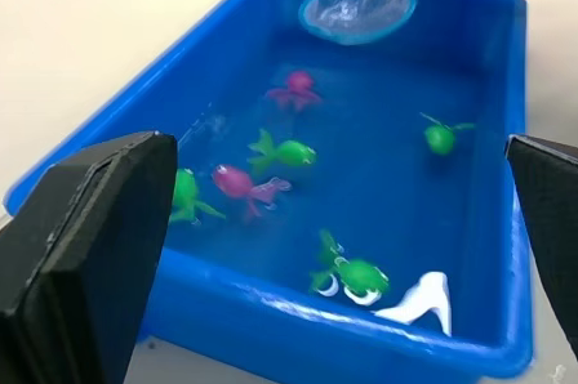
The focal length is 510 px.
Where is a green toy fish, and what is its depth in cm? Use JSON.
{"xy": [361, 277], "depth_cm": 21.7}
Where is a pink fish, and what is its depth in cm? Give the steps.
Pixel: (298, 93)
Edges: (276, 100), (313, 84)
Span in the image = sqrt((313 - 276)**2 + (100 - 84)**2) = 40 px
Physical span ~ 2.8 cm
Distance = focal length * physical span / span in the image = 510 * 2.8 / 40 = 35.7 cm
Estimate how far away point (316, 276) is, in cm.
22.6
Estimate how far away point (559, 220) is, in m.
0.081
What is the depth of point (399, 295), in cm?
21.9
